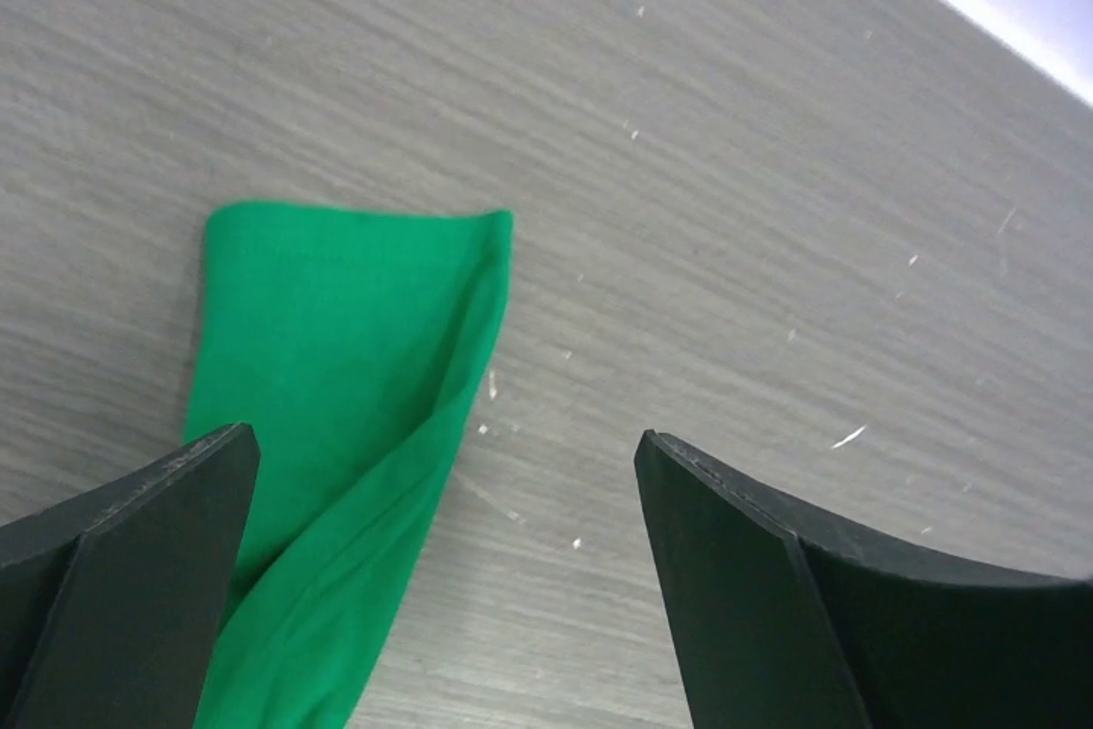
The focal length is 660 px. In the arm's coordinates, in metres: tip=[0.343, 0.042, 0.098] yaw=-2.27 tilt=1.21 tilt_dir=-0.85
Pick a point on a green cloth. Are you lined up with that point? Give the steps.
Green cloth: pixel (352, 296)
Where the gripper would land if lowered vertically: (373, 481)
Error right in the picture: about -0.009 m
Error up in the picture: about 0.060 m
Picture right, in the arm's axes = (cos(yaw), sin(yaw)) = (cos(-2.27), sin(-2.27)) = (-0.644, -0.765)
Picture up, in the arm's axes = (-sin(yaw), cos(yaw)) = (0.765, -0.644)
Move = error right * picture right + error up * picture up = -0.009 * (-0.644, -0.765) + 0.060 * (0.765, -0.644) = (0.052, -0.032) m
Target = tip + move = (0.343, 0.042) + (0.052, -0.032) = (0.395, 0.010) m
Length of the move = sqrt(0.052^2 + (-0.032)^2) = 0.061 m
Lined up (within 0.02 m)? 0.061 >= 0.02, so no
